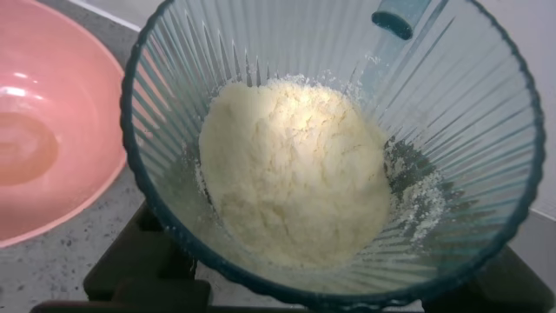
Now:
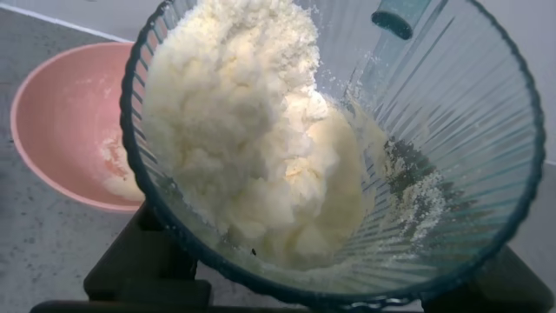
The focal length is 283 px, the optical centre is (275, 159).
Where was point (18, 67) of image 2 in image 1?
out of view
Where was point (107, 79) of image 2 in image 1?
out of view
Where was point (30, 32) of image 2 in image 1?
out of view
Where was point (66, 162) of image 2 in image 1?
out of view
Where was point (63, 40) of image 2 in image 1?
out of view
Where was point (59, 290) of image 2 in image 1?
out of view
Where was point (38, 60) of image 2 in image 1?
out of view
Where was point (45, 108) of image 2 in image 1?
out of view
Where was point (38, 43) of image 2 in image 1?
out of view
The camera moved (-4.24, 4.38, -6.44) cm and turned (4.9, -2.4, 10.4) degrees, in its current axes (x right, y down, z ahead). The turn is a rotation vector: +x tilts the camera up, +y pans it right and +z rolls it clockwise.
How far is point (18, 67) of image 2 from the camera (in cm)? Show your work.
Same point in image 1: out of view, so can't triangulate
Depth by eye: about 26.4 cm
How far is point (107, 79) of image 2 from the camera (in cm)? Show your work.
Same point in image 1: out of view, so can't triangulate
Depth by eye: about 25.0 cm
